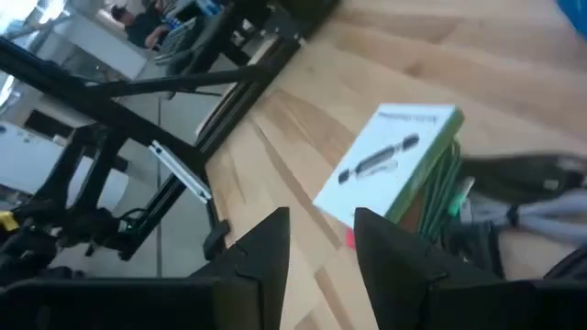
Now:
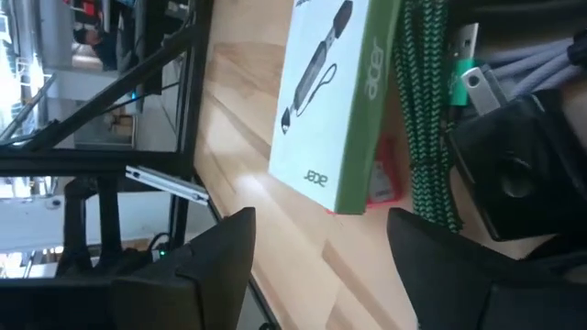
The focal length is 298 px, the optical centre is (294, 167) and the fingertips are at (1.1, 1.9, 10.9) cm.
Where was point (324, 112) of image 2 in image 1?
[379, 184]
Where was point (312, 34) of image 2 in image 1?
[385, 138]
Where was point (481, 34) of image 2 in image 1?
[475, 184]
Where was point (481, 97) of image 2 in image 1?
[464, 216]
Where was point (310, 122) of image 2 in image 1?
[366, 185]
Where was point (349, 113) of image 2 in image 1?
[398, 192]
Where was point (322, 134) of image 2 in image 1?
[374, 195]
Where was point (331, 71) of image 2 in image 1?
[393, 165]
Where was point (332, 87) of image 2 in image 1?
[390, 174]
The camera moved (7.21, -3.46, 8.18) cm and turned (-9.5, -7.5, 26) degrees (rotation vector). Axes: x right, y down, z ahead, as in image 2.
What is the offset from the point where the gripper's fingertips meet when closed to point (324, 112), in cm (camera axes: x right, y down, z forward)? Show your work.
In image 1: (379, 184)
Lens distortion: small
Corrected for the turn = (379, 184) rotated by (9.5, 7.5, -26) degrees = (411, 85)
Shift in x = 411 - 324 = 87 px
Pixels from centre = 411 - 294 = 117 px
Depth = (focal length * move right - pixels from centre * move ahead) / shift = (298 * 7.21 - 117 * 8.18) / 87 = (2148.58 - 957.06) / 87 = 1191.52 / 87 = 13.7 cm
Right of the camera = (x - centre x) * depth / focal length = (324 - 294) * 13.7 / 298 = 1.4 cm
Down from the camera = (y - centre y) * depth / focal length = (112 - 167) * 13.7 / 298 = -2.5 cm
Offset = (right, down, depth) - fingertips = (1.4, -2.5, 13.7) - (1.1, 1.9, 10.9) = (0.3, -4.4, 2.8) cm
Between the fingers? no
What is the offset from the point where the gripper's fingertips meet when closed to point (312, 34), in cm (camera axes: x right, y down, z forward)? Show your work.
In image 1: (385, 138)
Lens distortion: small
Corrected for the turn = (385, 138) rotated by (9.5, 7.5, -26) degrees = (397, 36)
Shift in x = 397 - 312 = 85 px
Pixels from centre = 397 - 294 = 103 px
Depth = (focal length * move right - pixels from centre * move ahead) / shift = (298 * 7.21 - 103 * 8.18) / 85 = (2148.58 - 842.54) / 85 = 1306.04 / 85 = 15.4 cm
Right of the camera = (x - centre x) * depth / focal length = (312 - 294) * 15.4 / 298 = 0.9 cm
Down from the camera = (y - centre y) * depth / focal length = (34 - 167) * 15.4 / 298 = -6.9 cm
Offset = (right, down, depth) - fingertips = (0.9, -6.9, 15.4) - (1.1, 1.9, 10.9) = (-0.2, -8.8, 4.5) cm
Between the fingers? no
